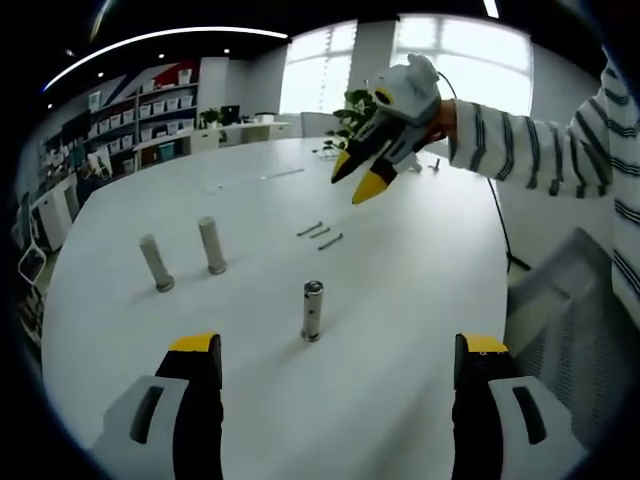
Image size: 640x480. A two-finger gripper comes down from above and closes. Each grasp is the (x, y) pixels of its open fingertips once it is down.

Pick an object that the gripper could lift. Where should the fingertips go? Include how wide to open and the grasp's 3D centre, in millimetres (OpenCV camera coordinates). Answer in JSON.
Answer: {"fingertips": [[195, 250], [228, 240]], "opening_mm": 41, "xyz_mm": [-135, 0, 207]}

